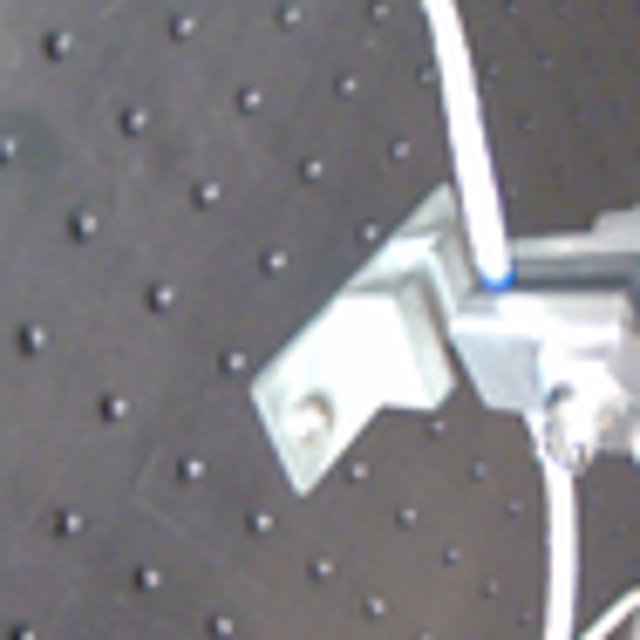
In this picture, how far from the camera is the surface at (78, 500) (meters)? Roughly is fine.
0.17
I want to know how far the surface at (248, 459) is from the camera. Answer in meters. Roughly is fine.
0.20
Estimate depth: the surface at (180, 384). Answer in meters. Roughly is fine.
0.19
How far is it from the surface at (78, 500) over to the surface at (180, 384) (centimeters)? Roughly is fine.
4
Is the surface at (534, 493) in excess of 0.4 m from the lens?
No
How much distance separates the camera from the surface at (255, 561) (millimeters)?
198
